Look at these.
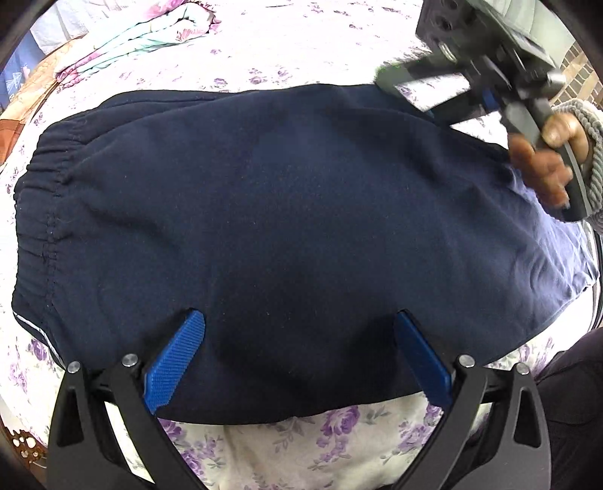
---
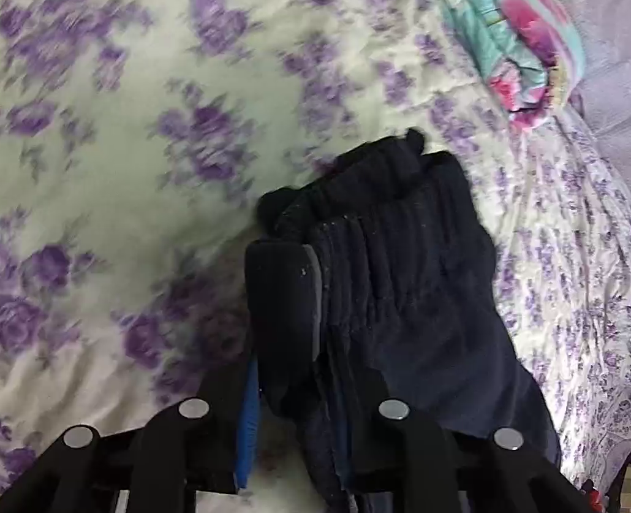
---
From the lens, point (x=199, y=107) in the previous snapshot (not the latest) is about 13.4 centimetres away.
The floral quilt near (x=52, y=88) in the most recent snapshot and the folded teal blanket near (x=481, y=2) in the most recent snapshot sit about 46.1 centimetres from each other.
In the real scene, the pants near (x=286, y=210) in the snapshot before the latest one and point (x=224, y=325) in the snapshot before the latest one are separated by 6.5 centimetres, point to point.
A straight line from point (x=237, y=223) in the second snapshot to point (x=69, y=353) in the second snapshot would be 8.9 centimetres long.
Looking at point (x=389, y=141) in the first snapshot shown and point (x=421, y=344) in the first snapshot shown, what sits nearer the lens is point (x=421, y=344) in the first snapshot shown.
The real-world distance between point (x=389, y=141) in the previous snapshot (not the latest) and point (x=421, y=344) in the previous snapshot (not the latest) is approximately 12.6 centimetres.
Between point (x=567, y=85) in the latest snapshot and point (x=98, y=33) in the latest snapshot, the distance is 53.1 centimetres.
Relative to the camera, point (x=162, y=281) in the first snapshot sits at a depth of 10.4 centimetres.
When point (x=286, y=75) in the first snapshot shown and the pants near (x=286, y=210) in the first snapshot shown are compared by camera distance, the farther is point (x=286, y=75) in the first snapshot shown.
